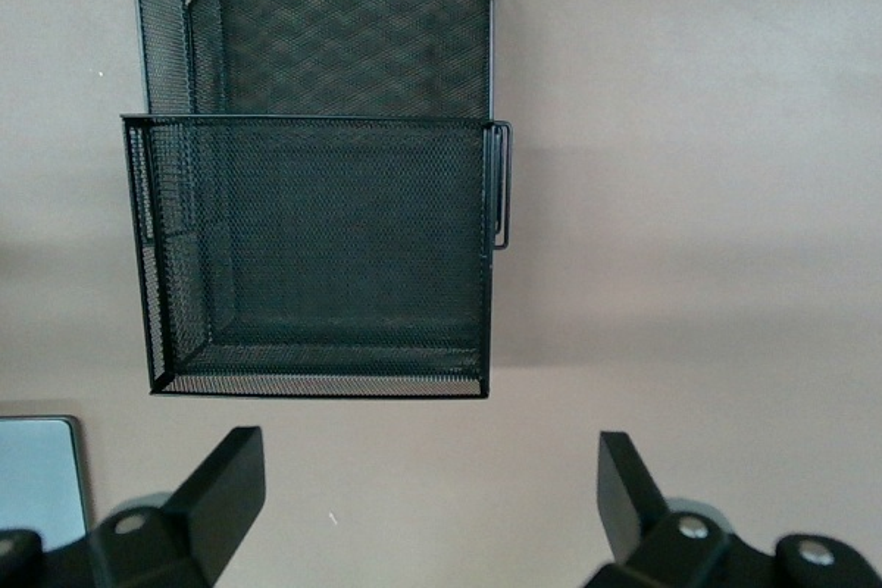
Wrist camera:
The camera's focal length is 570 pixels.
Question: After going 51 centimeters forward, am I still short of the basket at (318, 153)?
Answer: no

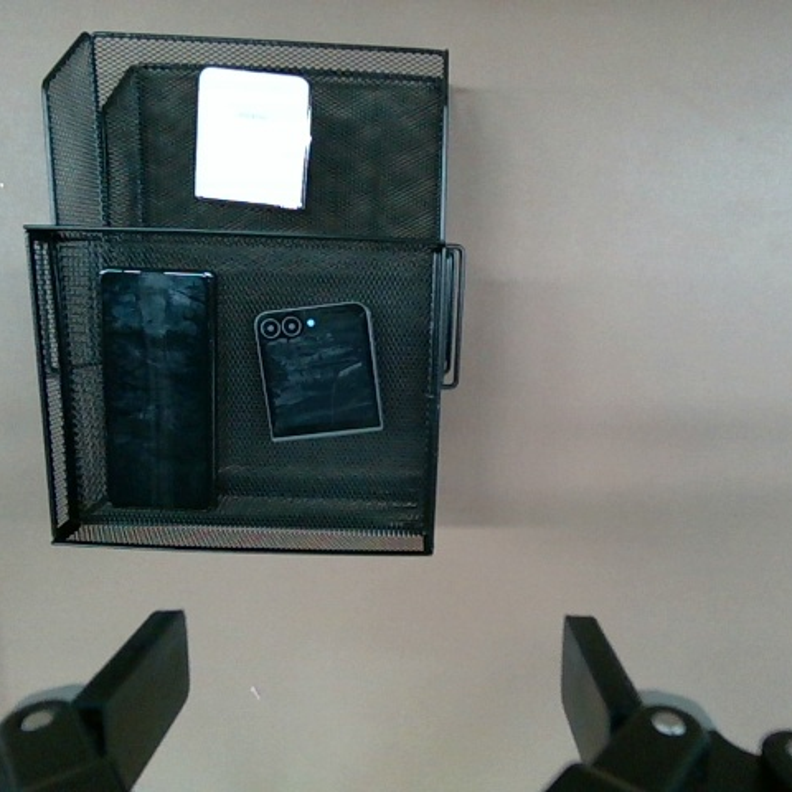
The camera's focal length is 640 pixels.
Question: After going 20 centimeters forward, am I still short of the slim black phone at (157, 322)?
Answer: yes

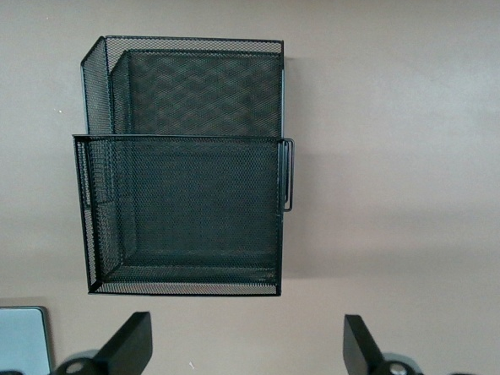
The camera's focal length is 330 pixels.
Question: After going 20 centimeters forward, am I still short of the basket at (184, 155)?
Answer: yes

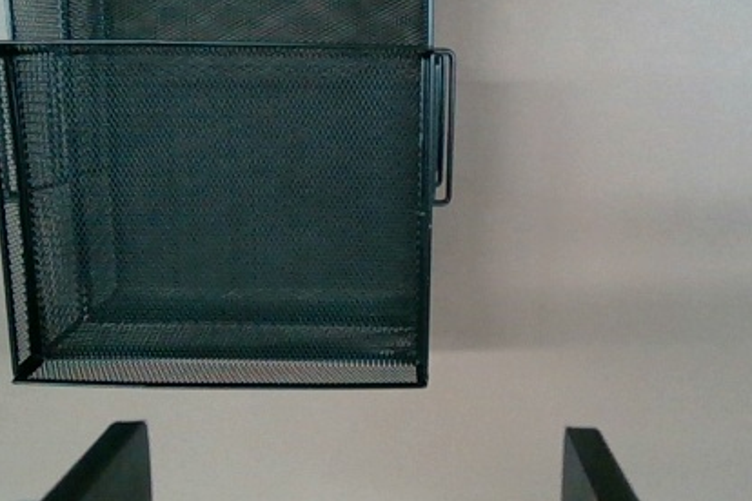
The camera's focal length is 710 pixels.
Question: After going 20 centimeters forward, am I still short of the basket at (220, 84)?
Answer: yes

